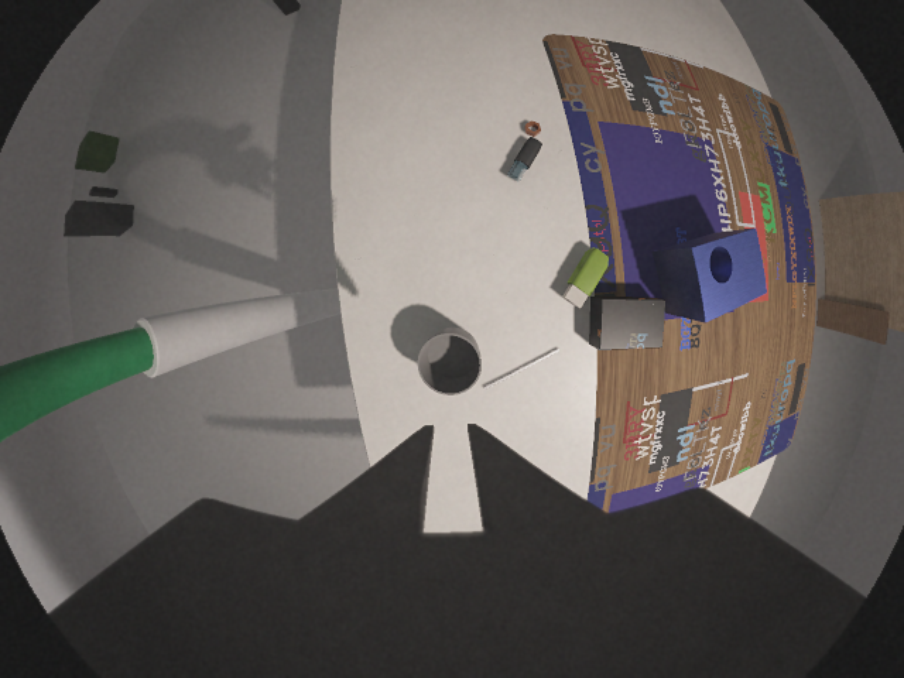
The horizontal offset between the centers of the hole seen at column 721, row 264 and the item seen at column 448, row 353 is 240 mm.
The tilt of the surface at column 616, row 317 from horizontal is 0°.
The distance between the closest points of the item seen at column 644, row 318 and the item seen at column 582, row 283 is 5 mm.
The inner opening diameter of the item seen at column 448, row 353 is 46 mm.
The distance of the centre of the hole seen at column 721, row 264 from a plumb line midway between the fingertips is 236 mm.
